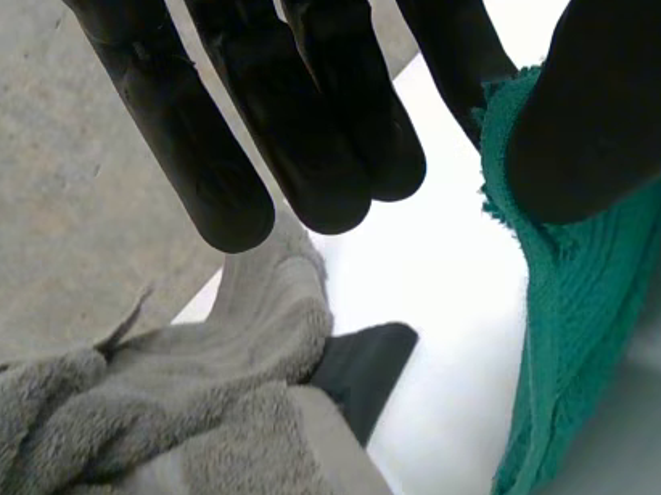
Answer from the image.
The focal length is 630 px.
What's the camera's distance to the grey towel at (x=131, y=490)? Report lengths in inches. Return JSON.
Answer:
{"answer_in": 10.1}
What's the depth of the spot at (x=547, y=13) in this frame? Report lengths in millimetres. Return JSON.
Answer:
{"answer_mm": 470}
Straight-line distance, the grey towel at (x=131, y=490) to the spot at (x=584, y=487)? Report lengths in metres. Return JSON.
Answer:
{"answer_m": 0.176}
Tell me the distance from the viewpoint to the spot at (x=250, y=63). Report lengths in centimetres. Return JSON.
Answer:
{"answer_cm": 12.6}
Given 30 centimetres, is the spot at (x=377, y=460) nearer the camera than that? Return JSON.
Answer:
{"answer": true}
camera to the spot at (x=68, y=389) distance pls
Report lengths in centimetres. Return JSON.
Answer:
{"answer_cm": 27.3}
